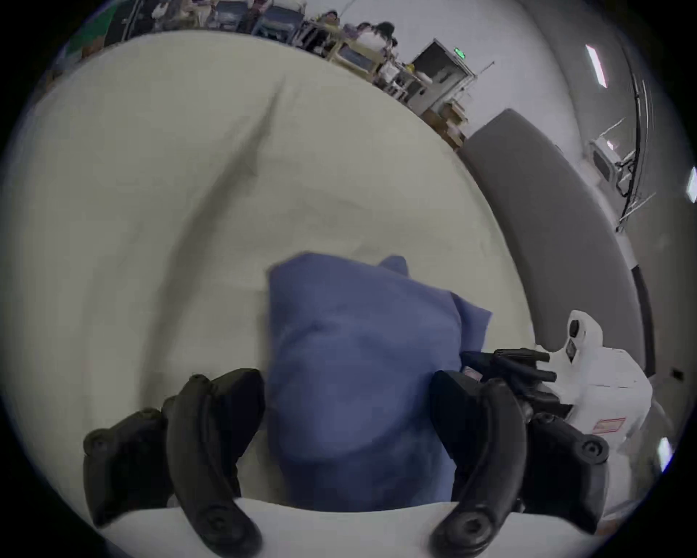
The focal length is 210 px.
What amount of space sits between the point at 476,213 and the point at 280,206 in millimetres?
578

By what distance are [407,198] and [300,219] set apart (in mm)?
181

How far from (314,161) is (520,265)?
0.908m

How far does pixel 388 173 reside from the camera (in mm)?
266

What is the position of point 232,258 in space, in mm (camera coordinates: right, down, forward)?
(-69, -13, 110)

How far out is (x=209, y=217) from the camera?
0.109 m

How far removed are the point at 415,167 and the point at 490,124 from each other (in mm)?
1092

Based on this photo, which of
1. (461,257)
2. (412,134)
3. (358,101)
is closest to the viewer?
(461,257)

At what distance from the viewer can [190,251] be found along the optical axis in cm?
9.6

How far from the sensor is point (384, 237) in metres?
0.199

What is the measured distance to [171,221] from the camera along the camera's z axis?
93 millimetres

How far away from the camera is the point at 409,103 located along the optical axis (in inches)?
186.93

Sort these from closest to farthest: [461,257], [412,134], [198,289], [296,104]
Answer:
[198,289], [296,104], [461,257], [412,134]

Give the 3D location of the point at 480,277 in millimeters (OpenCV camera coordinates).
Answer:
(239, -5, 327)

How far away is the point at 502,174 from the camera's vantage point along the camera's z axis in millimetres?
765

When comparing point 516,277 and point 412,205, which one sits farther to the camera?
point 516,277

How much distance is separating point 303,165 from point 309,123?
0.331 feet

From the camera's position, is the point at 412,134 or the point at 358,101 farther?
the point at 412,134

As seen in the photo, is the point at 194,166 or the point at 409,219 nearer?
the point at 194,166

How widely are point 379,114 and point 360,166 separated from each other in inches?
13.03

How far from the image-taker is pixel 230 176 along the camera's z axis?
12.8 centimetres

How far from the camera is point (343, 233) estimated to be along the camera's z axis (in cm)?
16.9

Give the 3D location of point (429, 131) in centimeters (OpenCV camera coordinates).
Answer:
(37.1, -68.0, 74.1)
